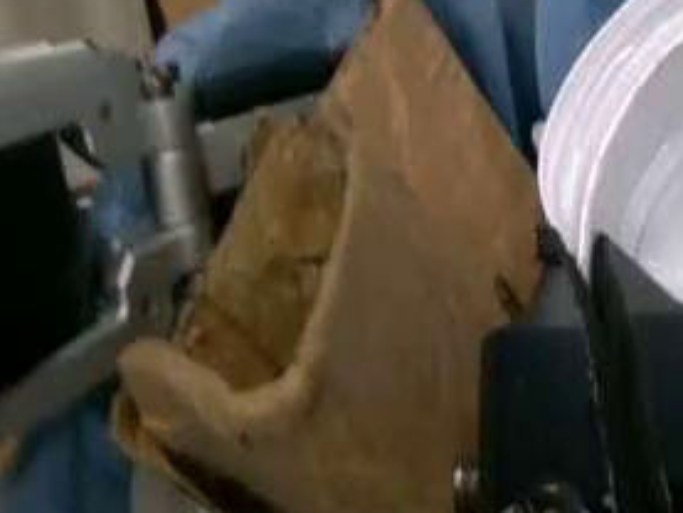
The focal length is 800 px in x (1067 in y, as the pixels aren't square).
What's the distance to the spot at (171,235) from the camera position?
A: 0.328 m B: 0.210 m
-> B: 0.210 m
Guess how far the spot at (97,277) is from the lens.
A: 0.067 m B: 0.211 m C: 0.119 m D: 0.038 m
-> B: 0.211 m
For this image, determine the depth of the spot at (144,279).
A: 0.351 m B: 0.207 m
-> B: 0.207 m
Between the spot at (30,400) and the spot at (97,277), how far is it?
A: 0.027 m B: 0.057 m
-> A: 0.027 m
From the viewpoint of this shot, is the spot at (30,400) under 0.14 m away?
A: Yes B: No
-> B: No
